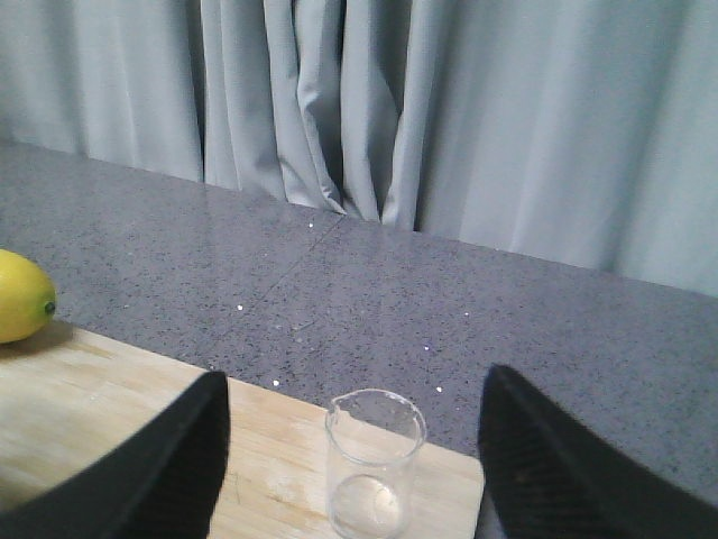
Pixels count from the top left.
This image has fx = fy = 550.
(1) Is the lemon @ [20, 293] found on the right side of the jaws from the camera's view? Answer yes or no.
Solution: no
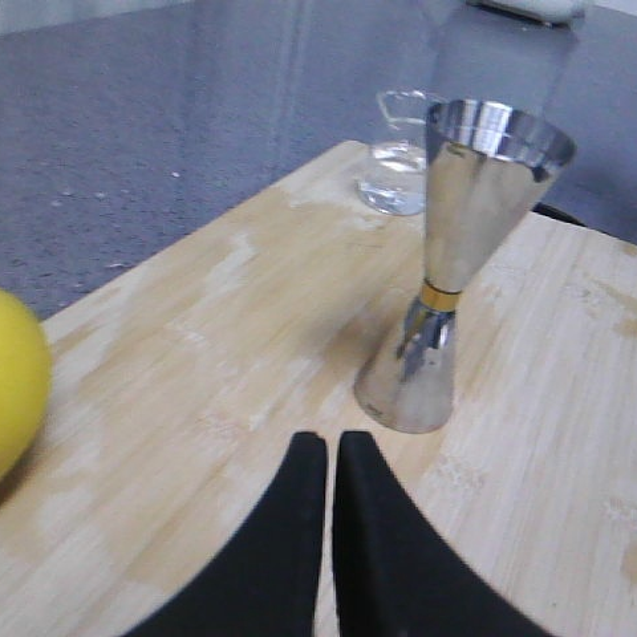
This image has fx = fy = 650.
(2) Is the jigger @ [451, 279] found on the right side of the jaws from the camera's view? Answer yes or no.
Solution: yes
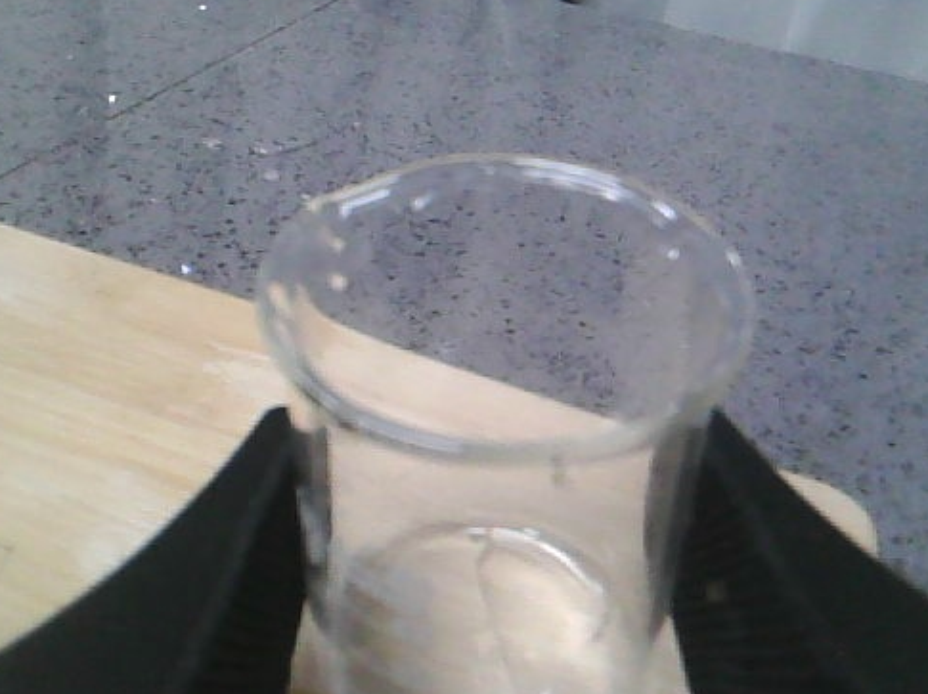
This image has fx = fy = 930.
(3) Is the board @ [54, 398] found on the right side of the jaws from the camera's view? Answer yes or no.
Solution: no
